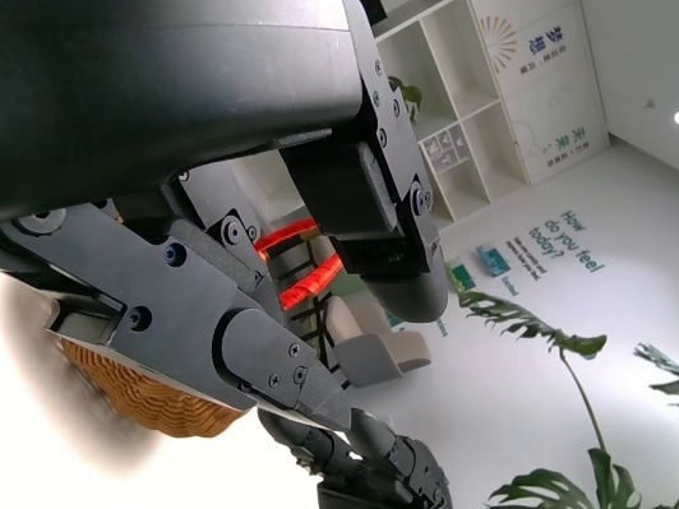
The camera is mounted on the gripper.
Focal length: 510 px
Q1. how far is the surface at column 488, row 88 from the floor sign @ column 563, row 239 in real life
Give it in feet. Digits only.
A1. 4.2

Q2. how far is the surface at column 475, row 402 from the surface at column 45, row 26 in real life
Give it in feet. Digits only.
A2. 10.1

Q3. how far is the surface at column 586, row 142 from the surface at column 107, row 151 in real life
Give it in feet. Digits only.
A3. 14.9

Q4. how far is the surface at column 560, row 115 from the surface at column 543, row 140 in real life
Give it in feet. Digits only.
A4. 0.7

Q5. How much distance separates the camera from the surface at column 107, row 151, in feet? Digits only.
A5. 0.2

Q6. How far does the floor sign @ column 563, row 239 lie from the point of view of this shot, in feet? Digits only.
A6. 11.6

